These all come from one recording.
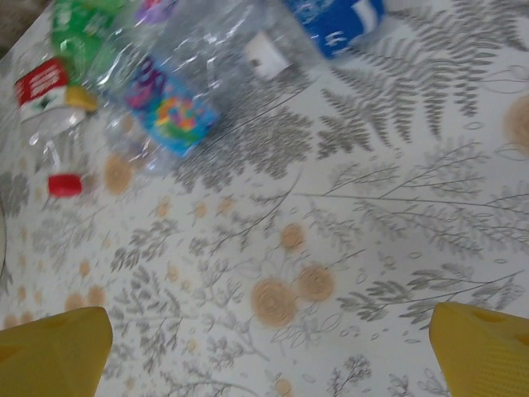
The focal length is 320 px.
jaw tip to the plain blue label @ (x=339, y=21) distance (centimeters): 17.9
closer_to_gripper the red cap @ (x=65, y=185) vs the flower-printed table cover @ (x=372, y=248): flower-printed table cover
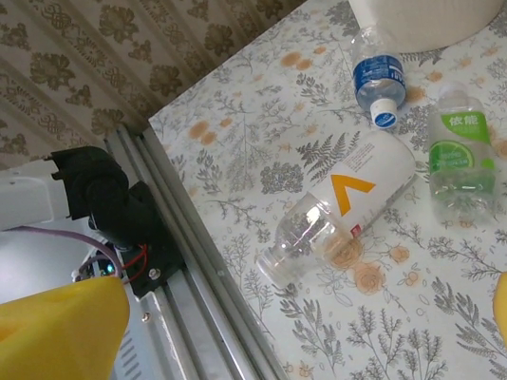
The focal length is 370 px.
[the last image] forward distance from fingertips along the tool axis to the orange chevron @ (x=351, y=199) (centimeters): 23.0
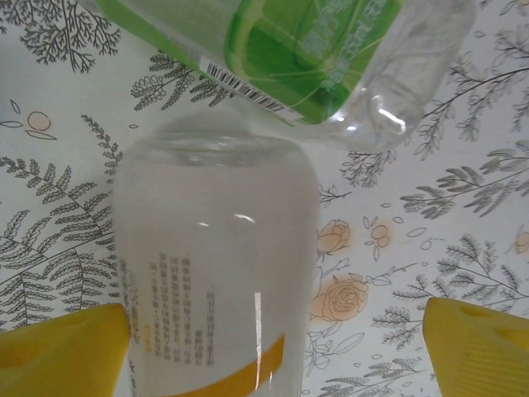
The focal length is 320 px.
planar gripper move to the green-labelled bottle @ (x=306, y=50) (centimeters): right 0.8 / up 7.0
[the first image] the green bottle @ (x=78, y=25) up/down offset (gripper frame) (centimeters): up 9.3
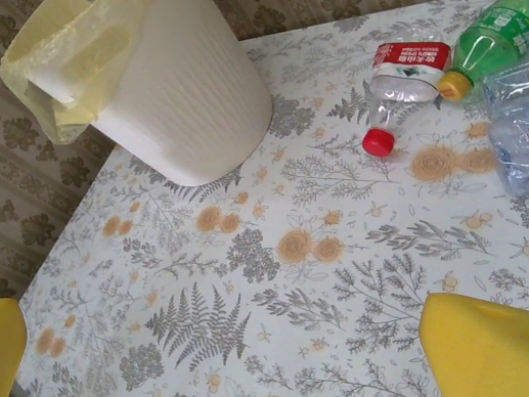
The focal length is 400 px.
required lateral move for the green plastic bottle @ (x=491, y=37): right
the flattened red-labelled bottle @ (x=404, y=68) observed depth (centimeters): 45.7
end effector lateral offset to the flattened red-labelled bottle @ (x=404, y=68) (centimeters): right 21.7
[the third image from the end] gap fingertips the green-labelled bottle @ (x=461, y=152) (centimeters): 28.7
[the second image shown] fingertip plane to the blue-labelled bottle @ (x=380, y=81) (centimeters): 36.8
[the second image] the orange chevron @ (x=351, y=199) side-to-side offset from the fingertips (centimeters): right 4.3
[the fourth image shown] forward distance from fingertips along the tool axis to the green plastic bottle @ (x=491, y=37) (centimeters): 34.1
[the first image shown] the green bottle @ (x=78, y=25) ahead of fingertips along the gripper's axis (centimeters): 27.9
